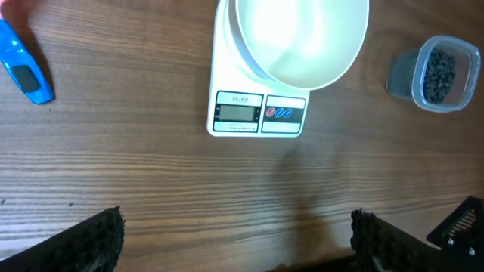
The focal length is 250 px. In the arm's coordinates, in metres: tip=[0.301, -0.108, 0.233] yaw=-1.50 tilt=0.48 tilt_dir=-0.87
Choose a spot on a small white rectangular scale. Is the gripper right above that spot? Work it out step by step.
Small white rectangular scale: pixel (258, 109)
Where the gripper would land: (168, 129)
Error right in the picture ≈ 0.119 m
Error up in the picture ≈ 0.027 m
Picture right, in the arm's axes = (cos(yaw), sin(yaw)) = (cos(-1.50), sin(-1.50)) = (0.071, -0.997)
Picture up, in the arm's axes = (-sin(yaw), cos(yaw)) = (0.997, 0.071)
Move = error right × picture right + error up × picture up = 0.119 × (0.071, -0.997) + 0.027 × (0.997, 0.071) = (0.035, -0.117) m
New position = tip + move = (0.301, -0.108) + (0.035, -0.117) = (0.336, -0.225) m
Distance to move = √(0.035² + (-0.117)²) = 0.122 m
Lined up (within 0.02 m)? 0.122 ≥ 0.02, so no
